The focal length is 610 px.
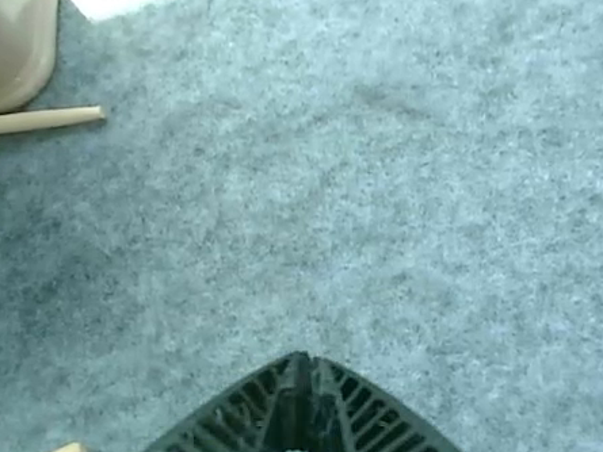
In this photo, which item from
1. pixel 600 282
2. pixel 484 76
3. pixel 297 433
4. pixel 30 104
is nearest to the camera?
pixel 297 433

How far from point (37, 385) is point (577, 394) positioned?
0.470 feet

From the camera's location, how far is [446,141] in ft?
0.606

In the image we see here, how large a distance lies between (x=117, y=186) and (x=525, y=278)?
12.5 cm

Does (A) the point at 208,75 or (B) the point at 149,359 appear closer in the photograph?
(B) the point at 149,359

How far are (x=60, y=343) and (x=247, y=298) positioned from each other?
5.3 cm

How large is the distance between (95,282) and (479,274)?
11.0cm

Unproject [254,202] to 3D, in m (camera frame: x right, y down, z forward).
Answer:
(-0.014, -0.007, 0.185)

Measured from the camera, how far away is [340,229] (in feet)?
0.582

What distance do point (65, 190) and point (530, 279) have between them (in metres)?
0.141

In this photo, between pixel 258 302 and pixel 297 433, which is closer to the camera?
pixel 297 433

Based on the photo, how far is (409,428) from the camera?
10.2cm

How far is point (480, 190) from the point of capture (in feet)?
0.579

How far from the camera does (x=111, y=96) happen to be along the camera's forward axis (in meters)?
0.209

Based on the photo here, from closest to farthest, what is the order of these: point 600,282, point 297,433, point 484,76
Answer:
point 297,433, point 600,282, point 484,76

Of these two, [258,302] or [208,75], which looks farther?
[208,75]

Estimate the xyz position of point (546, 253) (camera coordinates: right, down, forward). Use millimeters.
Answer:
(68, 8, 166)

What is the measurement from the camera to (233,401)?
11.4 centimetres

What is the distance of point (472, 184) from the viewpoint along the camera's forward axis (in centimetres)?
17.8

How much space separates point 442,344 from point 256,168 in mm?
77

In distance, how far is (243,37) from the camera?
21.2 centimetres

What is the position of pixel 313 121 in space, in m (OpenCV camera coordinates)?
(0.004, -0.033, 0.194)

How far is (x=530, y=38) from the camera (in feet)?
0.644
